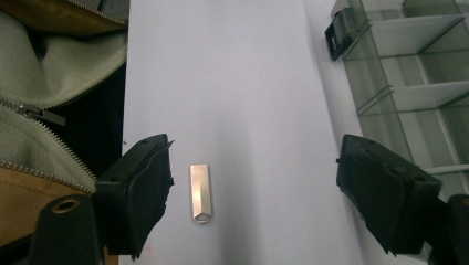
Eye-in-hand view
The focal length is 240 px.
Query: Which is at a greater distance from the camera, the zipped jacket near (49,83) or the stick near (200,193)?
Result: The zipped jacket
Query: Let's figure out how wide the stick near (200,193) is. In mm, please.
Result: Roughly 13 mm
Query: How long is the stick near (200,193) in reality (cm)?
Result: Roughly 3.9 cm
